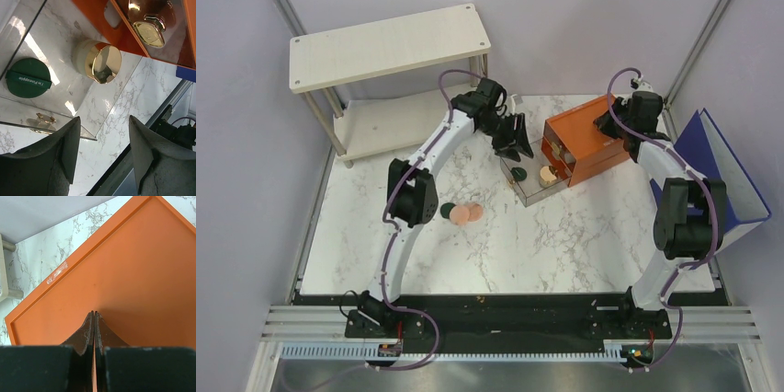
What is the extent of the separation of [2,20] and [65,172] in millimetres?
165

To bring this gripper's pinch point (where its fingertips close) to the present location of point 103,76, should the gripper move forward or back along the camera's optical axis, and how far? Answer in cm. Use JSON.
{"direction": "forward", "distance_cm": 7.5}

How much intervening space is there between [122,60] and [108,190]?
422 mm

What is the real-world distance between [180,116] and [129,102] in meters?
0.51

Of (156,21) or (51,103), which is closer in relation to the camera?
(156,21)

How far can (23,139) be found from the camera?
23.8 cm

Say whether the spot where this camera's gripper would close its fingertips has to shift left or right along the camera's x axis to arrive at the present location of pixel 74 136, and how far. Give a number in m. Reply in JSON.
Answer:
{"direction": "left", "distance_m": 0.023}

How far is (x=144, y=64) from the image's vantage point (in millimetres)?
383

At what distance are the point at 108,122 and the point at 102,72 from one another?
180 mm

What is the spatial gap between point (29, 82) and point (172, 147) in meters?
0.17

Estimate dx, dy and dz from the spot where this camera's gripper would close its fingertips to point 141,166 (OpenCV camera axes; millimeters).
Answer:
(20, 22, -54)

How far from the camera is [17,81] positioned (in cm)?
18.8

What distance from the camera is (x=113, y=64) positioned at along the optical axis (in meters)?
0.23

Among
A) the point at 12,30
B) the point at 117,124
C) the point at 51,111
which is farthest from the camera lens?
the point at 117,124

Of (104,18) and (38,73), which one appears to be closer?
(38,73)

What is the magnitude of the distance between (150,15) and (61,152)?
14.2 centimetres

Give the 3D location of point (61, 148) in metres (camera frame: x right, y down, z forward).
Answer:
(-0.019, 0.027, 0.087)

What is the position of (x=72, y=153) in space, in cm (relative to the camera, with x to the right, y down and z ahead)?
(-1.8, 3.9, 11.3)

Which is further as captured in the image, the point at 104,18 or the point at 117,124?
the point at 117,124

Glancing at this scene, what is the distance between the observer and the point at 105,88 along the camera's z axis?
31.9cm

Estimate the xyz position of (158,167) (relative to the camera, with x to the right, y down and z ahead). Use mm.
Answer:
(25, 29, 64)

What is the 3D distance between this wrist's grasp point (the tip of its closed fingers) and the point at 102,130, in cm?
22.6

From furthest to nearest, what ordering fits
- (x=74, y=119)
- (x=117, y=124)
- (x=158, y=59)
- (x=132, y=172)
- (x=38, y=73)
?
(x=132, y=172) > (x=117, y=124) > (x=158, y=59) > (x=38, y=73) > (x=74, y=119)

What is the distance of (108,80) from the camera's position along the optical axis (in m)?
0.23

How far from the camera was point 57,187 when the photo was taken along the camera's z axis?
0.264 ft

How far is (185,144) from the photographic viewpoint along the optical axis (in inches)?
18.57

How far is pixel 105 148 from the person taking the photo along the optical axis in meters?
0.41
